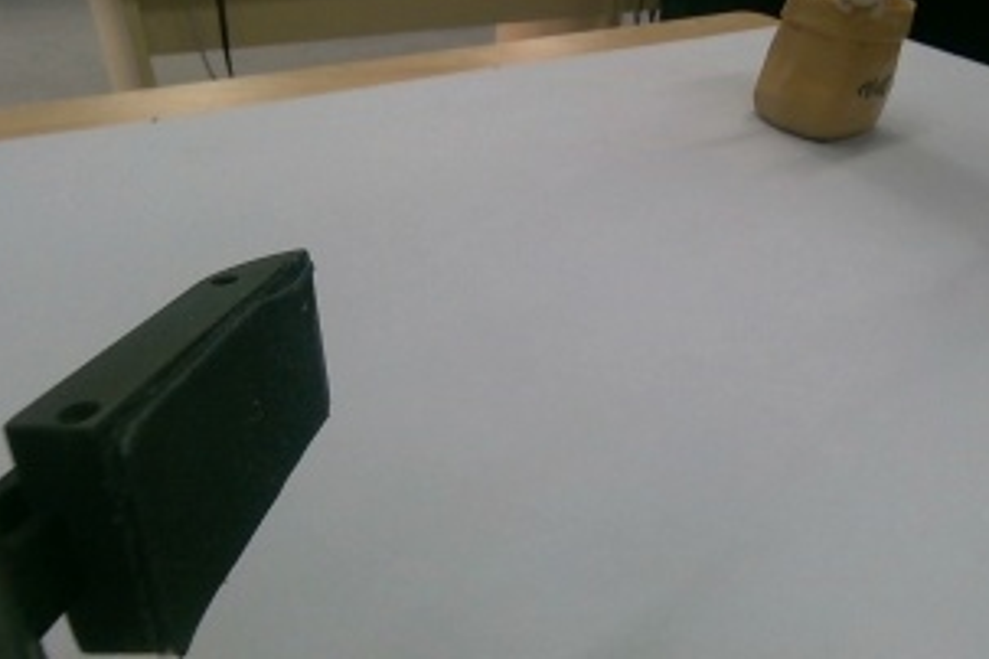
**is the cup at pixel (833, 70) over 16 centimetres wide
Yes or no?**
no

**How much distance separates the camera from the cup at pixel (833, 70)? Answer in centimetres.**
39.6 centimetres

